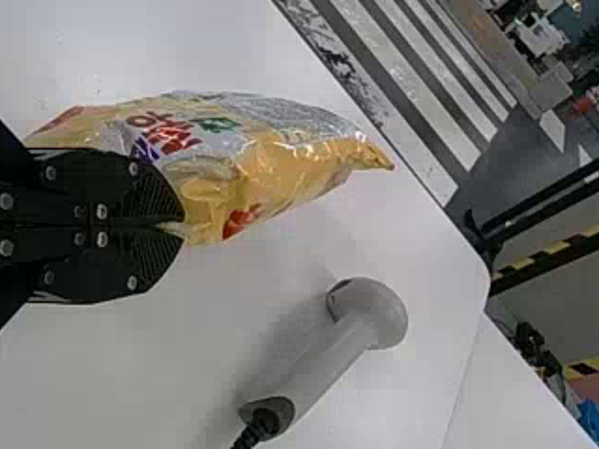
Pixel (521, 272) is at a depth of 1.40 m.
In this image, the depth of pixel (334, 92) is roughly 0.61 m.
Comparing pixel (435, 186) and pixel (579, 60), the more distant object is pixel (579, 60).
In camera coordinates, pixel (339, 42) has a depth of 2.71 m.
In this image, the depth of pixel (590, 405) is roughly 2.12 m.
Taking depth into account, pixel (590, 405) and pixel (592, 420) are 0.08 m apart.
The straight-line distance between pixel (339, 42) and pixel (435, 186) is 1.16 m.
